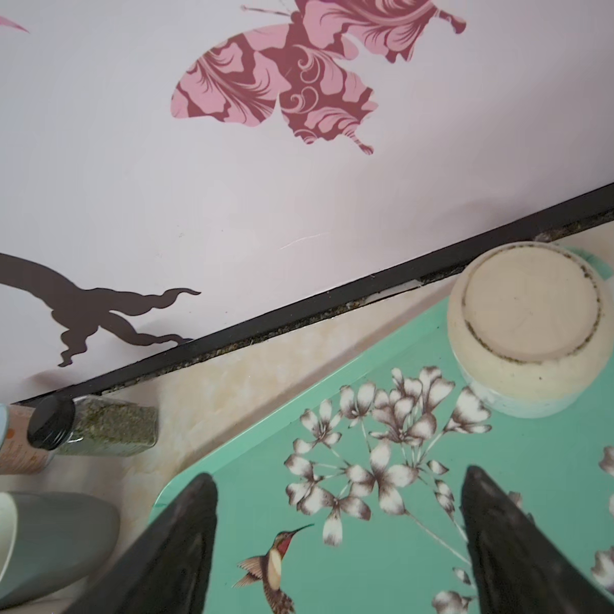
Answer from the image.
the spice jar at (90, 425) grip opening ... 54 mm
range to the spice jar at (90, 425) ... 320 mm
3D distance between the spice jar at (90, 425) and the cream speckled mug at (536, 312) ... 377 mm
